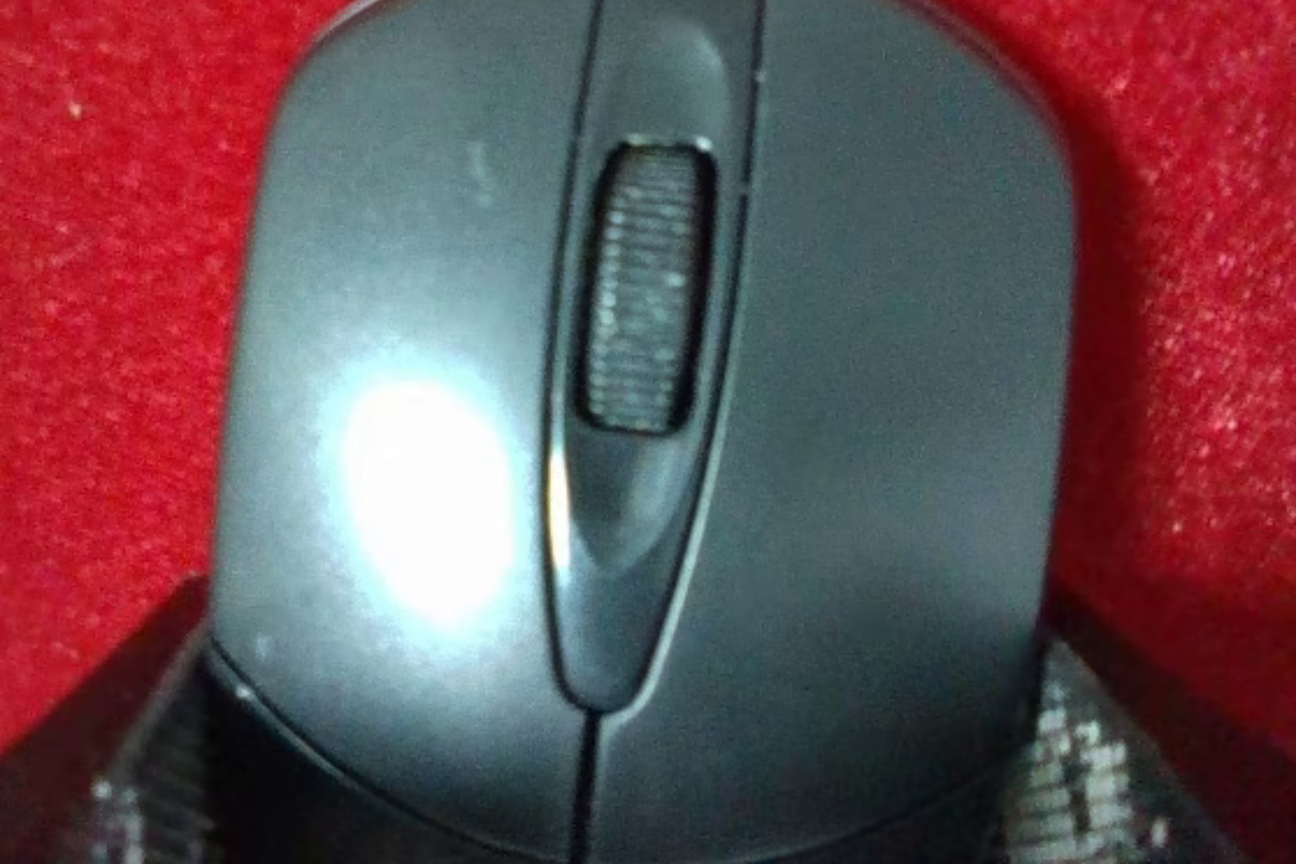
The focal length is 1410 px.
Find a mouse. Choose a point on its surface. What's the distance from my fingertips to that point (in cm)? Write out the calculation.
Where the fingertips would meet: pixel (587, 659), depth ≈ 12.0 cm
Mouse: pixel (642, 435), depth ≈ 9.3 cm
Ahead = object depth - fingertip depth = 9.3 - 12.0 = -2.7 cm
Right of the fingertips ≈ 0.3 cm
Down from the fingertips ≈ -2.1 cm
Distance = sqrt(ahead^2 + right^2 + down^2) = sqrt((-2.7)^2 + 0.3^2 + (-2.1)^2) = 3.4 cm
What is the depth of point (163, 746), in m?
0.095
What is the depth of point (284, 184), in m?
0.099
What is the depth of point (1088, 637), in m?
0.102
